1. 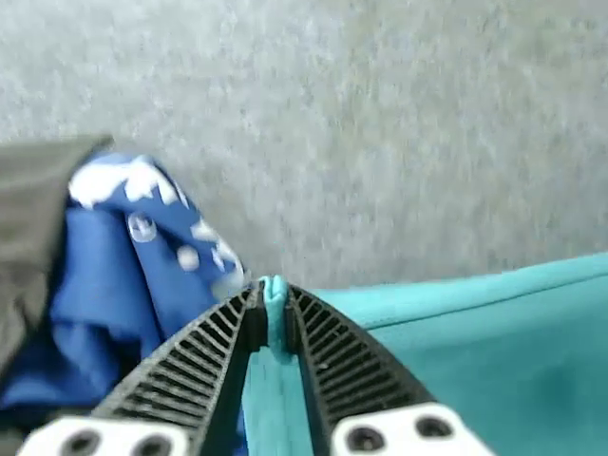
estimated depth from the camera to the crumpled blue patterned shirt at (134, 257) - 8 inches.
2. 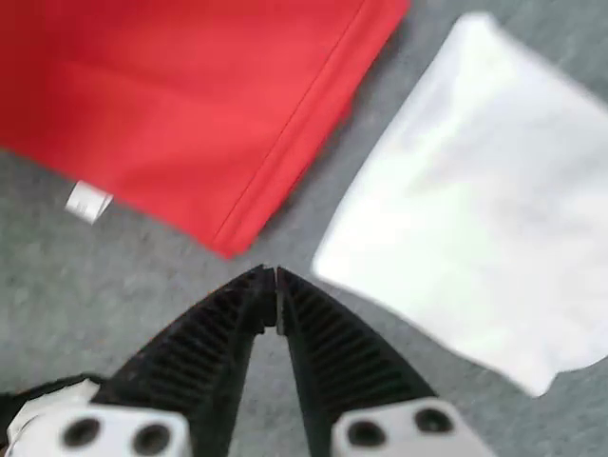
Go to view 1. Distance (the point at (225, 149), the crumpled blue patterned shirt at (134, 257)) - 4 inches.
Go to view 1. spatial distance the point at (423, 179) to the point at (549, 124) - 3 inches.
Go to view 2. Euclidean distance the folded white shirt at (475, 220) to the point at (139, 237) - 7 inches.
